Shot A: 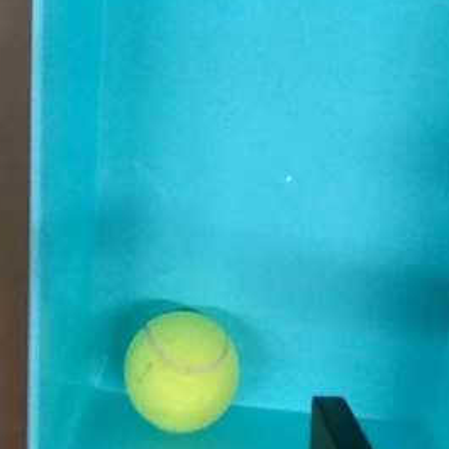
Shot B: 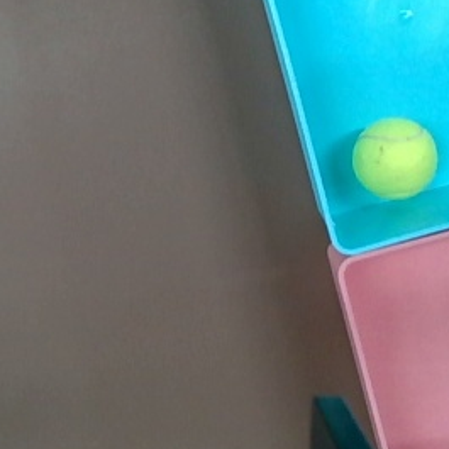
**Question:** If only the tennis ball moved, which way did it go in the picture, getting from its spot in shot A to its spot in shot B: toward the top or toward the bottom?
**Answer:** toward the top

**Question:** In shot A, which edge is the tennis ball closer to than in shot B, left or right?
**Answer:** left

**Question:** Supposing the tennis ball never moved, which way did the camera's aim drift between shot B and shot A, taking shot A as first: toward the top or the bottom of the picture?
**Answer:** the bottom

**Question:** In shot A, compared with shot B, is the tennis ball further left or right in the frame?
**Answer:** left

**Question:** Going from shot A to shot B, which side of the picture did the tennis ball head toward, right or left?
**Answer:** right

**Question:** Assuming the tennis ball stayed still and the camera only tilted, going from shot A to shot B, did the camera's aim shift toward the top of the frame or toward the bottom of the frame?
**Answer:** toward the bottom of the frame

